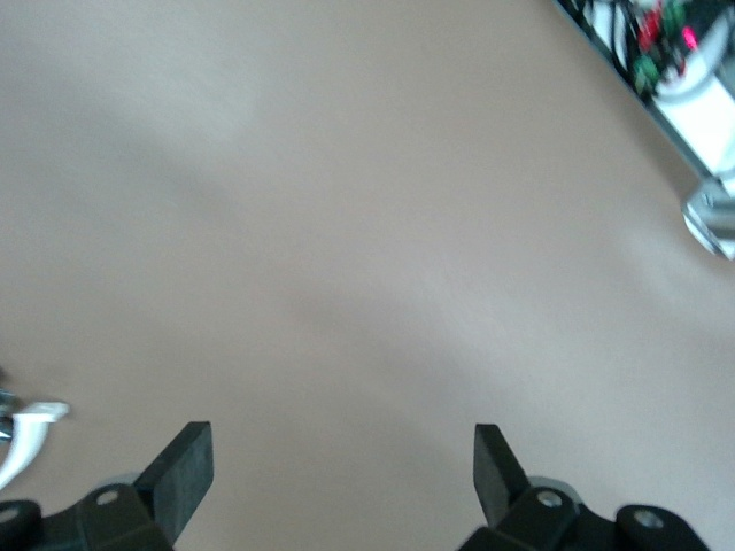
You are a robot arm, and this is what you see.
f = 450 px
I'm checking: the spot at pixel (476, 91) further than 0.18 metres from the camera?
Yes

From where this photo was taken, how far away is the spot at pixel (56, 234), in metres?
0.379 metres

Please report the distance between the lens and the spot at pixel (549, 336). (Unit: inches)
18.2 inches

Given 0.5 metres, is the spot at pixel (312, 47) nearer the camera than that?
Yes

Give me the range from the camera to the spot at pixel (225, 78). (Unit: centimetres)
37.7 centimetres

